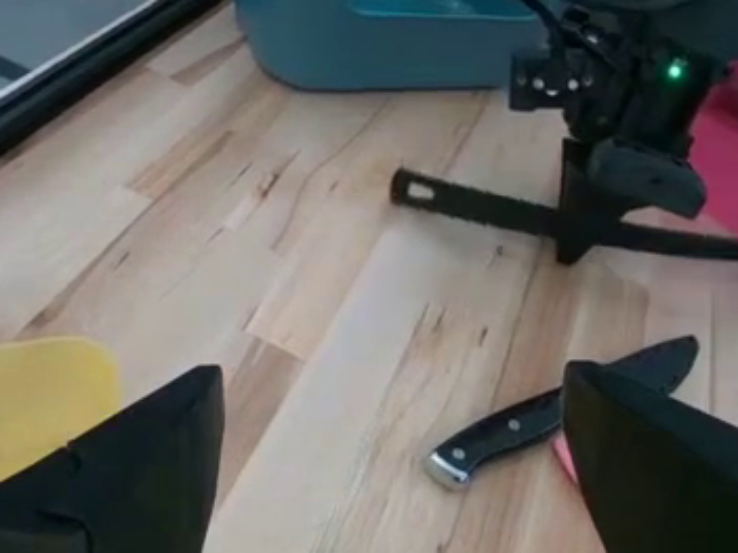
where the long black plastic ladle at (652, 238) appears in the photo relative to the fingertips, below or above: above
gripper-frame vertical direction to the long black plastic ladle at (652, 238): down
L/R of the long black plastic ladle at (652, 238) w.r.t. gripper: right
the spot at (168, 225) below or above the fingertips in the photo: above
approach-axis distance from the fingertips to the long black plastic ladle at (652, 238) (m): 0.37
